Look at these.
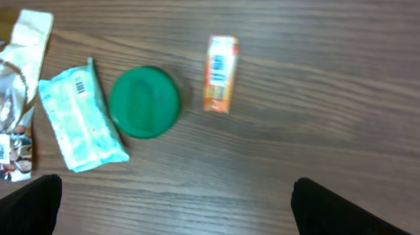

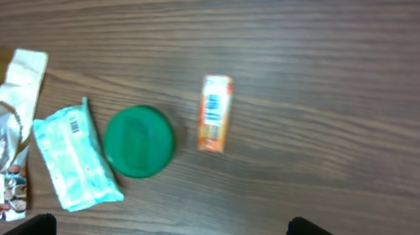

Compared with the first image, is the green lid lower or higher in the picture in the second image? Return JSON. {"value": "lower"}
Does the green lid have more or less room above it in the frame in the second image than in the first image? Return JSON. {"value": "more"}
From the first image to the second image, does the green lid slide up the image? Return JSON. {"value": "no"}
